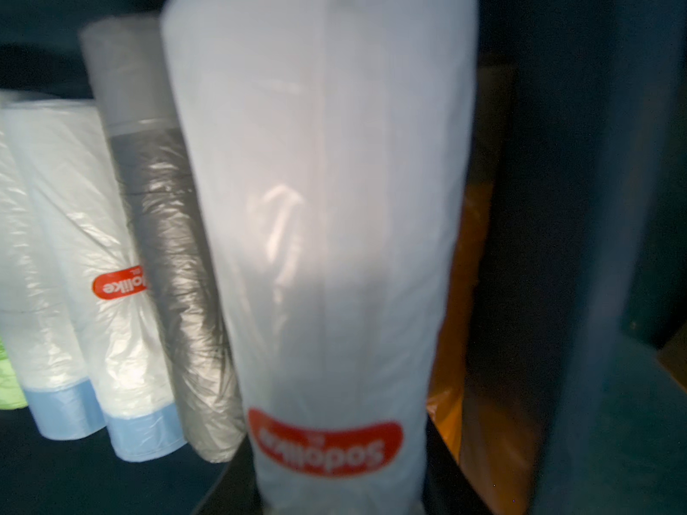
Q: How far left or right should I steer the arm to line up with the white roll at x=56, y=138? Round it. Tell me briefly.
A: Maybe 10 centimetres left.
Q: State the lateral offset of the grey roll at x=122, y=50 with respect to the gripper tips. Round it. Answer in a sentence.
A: It comes to 7 centimetres left.
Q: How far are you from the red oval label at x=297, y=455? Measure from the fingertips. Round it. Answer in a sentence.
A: The red oval label at x=297, y=455 is 4 centimetres away.
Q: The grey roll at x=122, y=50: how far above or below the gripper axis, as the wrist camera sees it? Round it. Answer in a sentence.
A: The grey roll at x=122, y=50 is 10 centimetres up.
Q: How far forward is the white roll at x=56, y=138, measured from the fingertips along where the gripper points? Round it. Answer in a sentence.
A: It's 4 centimetres.
